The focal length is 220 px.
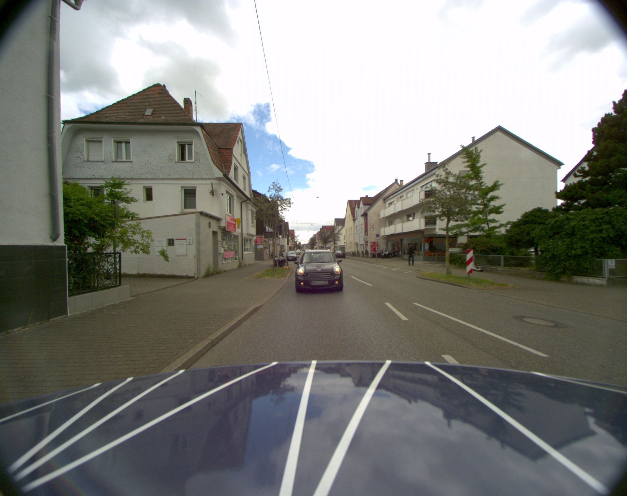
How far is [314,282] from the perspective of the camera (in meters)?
8.00

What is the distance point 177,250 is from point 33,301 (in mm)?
7388

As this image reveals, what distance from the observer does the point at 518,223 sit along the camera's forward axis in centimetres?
1100

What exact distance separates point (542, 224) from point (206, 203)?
17732 mm

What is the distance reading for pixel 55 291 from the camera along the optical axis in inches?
182

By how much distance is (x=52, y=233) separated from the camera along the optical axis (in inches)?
176

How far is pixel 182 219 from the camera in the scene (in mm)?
11313

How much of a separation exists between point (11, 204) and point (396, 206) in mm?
29718

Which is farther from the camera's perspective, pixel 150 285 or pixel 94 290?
pixel 150 285

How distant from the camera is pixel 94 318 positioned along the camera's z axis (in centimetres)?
526

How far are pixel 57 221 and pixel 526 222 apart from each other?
16.8 m

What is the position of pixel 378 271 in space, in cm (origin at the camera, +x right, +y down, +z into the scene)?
(466, 152, 1611)

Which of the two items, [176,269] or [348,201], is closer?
[176,269]

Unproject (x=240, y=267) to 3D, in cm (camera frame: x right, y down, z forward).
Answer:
(-619, 141, 1828)

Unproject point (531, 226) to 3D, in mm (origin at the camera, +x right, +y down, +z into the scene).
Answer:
(10309, -1119, 10469)

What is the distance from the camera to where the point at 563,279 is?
8985mm

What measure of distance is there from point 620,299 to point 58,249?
14.6 metres

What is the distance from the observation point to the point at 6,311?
3.86m

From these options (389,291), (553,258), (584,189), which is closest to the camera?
(389,291)

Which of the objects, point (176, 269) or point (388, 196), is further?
point (388, 196)

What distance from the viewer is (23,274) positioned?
4.10 meters

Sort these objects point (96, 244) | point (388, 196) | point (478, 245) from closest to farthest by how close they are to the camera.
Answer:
point (96, 244) → point (478, 245) → point (388, 196)

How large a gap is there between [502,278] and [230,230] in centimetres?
1598
